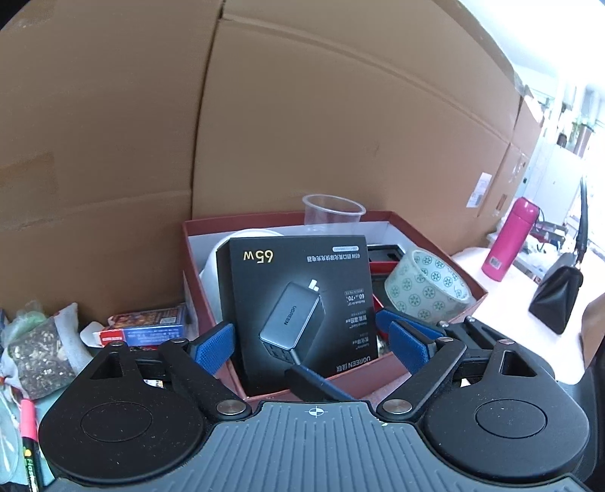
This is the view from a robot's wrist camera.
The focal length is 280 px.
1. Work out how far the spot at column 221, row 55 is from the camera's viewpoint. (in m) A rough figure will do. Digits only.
0.18
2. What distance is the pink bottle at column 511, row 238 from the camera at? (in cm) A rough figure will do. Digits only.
51
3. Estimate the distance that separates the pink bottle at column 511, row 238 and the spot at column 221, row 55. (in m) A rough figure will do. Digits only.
0.61
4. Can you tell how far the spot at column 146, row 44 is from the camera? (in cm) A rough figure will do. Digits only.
14
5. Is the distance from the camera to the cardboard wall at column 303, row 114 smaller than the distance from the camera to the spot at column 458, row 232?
Yes.
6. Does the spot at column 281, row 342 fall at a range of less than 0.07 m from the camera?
No.
